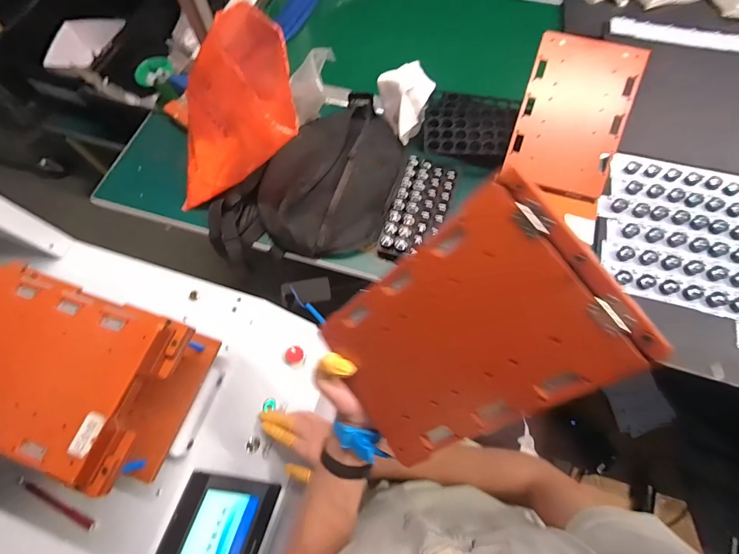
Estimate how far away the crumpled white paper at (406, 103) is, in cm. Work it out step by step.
Endpoints: (379, 74), (418, 132)
Physical size ≈ 12.3 cm
Apparent size = √((418 - 379)² + (132 - 74)²) = 70 px
Focal length ≈ 350 px
Depth = focal length · physical size / apparent size = 350 · 12.3 / 70 = 61.5 cm
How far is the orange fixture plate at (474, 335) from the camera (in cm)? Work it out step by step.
Endpoints: (379, 433), (594, 252)
Physical size ≈ 24.2 cm
Apparent size = √((594 - 379)² + (433 - 252)²) = 281 px
Depth = focal length · physical size / apparent size = 350 · 24.2 / 281 = 30.1 cm
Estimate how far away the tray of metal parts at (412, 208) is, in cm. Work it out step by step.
Endpoints: (429, 160), (392, 261)
Physical size ≈ 18.2 cm
Apparent size = √((429 - 392)² + (261 - 160)²) = 108 px
Depth = focal length · physical size / apparent size = 350 · 18.2 / 108 = 59.0 cm
